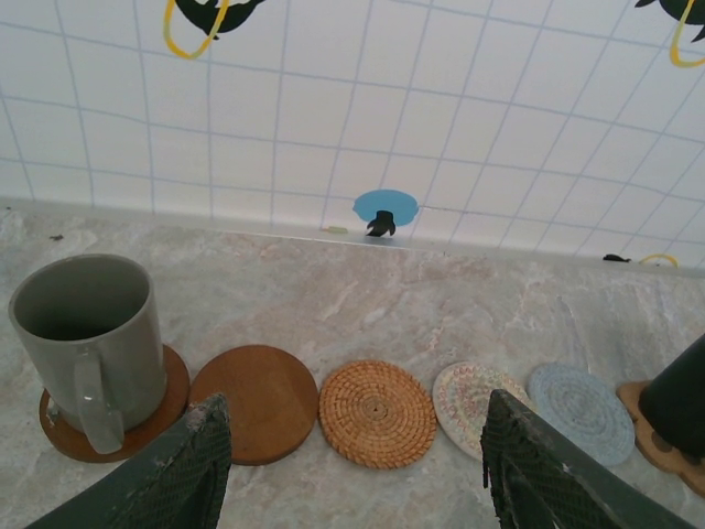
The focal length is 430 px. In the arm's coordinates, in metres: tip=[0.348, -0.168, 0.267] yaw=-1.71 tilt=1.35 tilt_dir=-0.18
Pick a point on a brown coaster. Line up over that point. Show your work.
Brown coaster: pixel (253, 402)
Where the gripper would land: below the image
Gap right in the image: about -0.038 m
Gap up in the image: about 0.152 m
Image right, in the arm's axes = (cos(yaw), sin(yaw)) = (cos(-1.71), sin(-1.71)) = (-0.139, -0.990)
Image up, in the arm's axes = (-sin(yaw), cos(yaw)) = (0.990, -0.139)
Move = gap right * image right + gap up * image up = -0.038 * (-0.139, -0.990) + 0.152 * (0.990, -0.139) = (0.156, 0.016) m
Target = tip + move = (0.348, -0.168) + (0.156, 0.016) = (0.504, -0.152) m
Distance to move = sqrt(0.156^2 + 0.016^2) = 0.157 m
Lined up before moving (within 0.02 m)? 0.157 >= 0.02, so no
